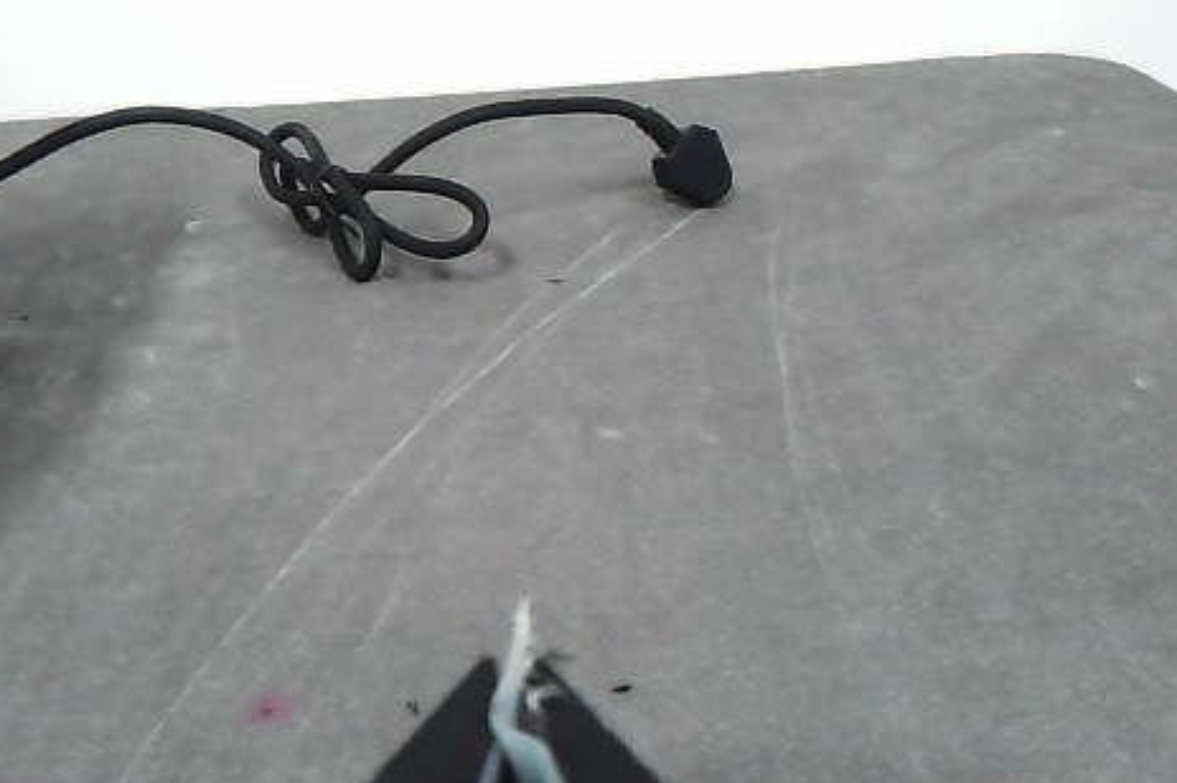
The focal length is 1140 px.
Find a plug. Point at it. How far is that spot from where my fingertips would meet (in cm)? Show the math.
Where the fingertips would meet: pixel (514, 685), depth ~ 13.4 cm
Plug: pixel (690, 174), depth ~ 53.5 cm
Forward = object depth - fingertip depth = 53.5 - 13.4 = 40.1 cm
Right of the fingertips ~ 8.1 cm
Down from the fingertips ~ -16.1 cm
Straight-line distance = sqrt(forward**2 + right**2 + down**2) = sqrt(40.1**2 + 8.1**2 + (-16.1)**2) = 44.0 cm
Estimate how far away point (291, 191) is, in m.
0.533
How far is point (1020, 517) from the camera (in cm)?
33.3
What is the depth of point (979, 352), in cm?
41.5
